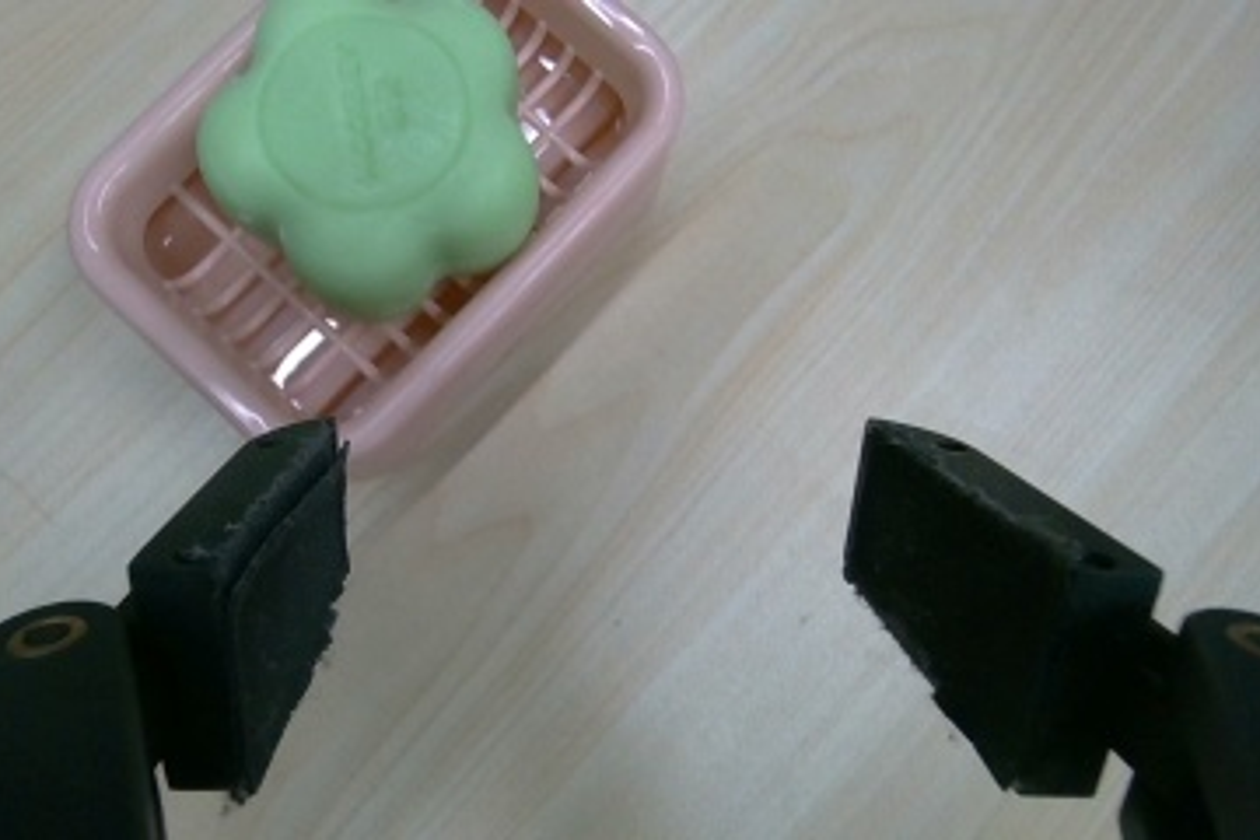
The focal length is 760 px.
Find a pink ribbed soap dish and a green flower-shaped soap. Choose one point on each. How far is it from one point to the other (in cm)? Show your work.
Pink ribbed soap dish: pixel (159, 194), depth ≈ 16.4 cm
Green flower-shaped soap: pixel (372, 148), depth ≈ 13.7 cm
Gap in the image plane ≈ 5.2 cm
Depth gap = 16.4 - 13.7 = 2.7 cm
Distance = √(gap in the image plane² + depth gap²) = √(5.2² + 2.7²) = 5.9 cm
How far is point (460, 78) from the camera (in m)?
0.140
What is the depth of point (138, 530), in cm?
17.9
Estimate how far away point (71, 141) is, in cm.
18.9
